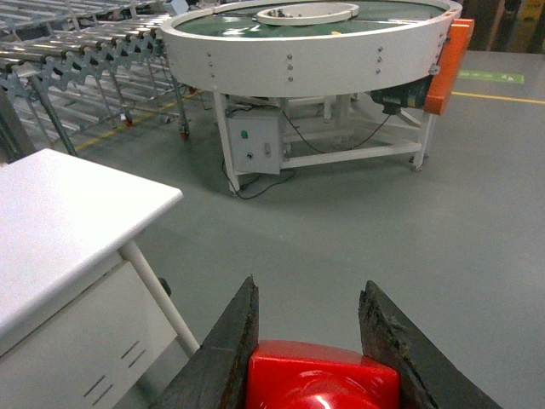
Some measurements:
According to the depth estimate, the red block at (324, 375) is 6.9 centimeters from the camera.
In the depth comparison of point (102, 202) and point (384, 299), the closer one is point (384, 299).
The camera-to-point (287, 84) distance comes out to 146.7 centimeters.
